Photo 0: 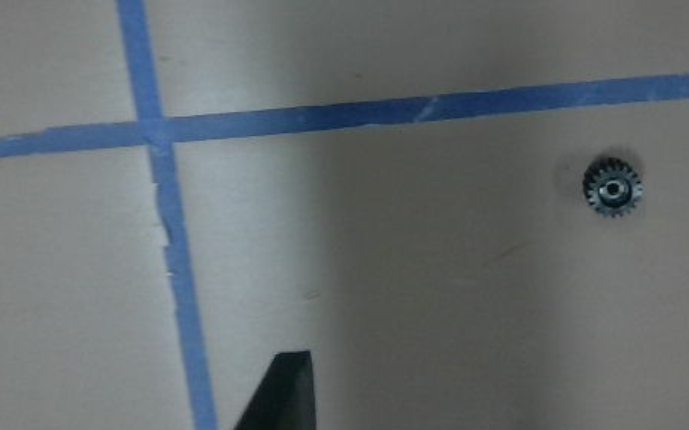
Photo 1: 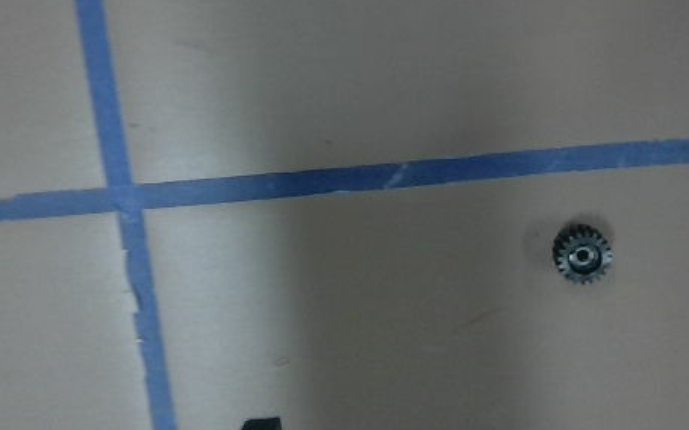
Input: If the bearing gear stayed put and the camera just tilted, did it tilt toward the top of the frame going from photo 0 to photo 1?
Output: yes
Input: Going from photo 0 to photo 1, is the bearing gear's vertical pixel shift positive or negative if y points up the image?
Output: negative
